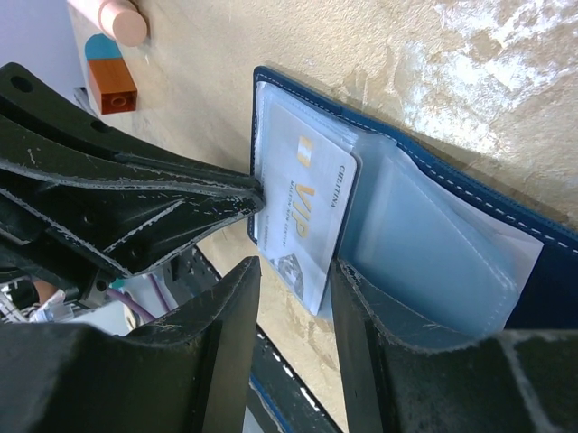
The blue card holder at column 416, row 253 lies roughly 5.4 centimetres from the fingertips.
